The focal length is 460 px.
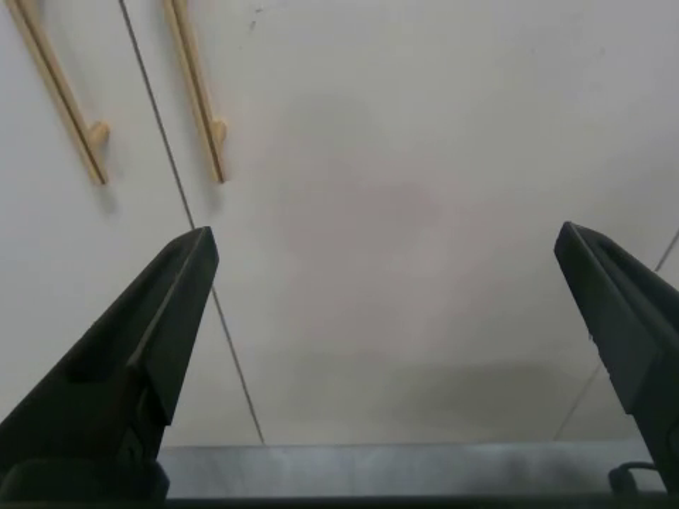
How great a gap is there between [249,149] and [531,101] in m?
0.183

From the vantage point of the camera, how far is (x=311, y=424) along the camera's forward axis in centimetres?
59.7

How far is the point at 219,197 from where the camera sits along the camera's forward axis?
1.101 ft

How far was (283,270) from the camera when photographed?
38.8 centimetres

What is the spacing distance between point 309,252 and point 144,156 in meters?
0.139

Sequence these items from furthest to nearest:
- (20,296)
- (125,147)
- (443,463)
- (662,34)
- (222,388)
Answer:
(443,463)
(222,388)
(20,296)
(125,147)
(662,34)

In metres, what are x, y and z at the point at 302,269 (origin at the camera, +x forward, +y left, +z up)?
(0.388, 0.032, -0.012)

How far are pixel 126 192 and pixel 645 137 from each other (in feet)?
1.190

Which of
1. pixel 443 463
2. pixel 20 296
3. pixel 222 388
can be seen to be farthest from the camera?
pixel 443 463

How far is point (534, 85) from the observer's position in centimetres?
27.2

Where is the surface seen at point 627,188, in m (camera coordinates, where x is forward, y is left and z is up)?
(0.323, -0.210, 0.048)

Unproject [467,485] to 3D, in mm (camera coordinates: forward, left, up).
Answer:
(689, -198, -358)

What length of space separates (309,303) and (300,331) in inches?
1.74

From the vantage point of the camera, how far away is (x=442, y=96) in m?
0.278

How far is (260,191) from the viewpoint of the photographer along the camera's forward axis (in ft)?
1.085

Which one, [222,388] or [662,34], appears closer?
[662,34]

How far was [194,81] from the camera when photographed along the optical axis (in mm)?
271

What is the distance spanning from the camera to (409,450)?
739 millimetres

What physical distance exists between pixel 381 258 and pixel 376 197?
0.063 metres

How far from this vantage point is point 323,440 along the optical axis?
2.055ft

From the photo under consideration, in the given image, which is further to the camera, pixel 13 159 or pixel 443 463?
pixel 443 463

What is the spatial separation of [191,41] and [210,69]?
18 millimetres

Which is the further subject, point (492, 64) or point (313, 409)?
point (313, 409)
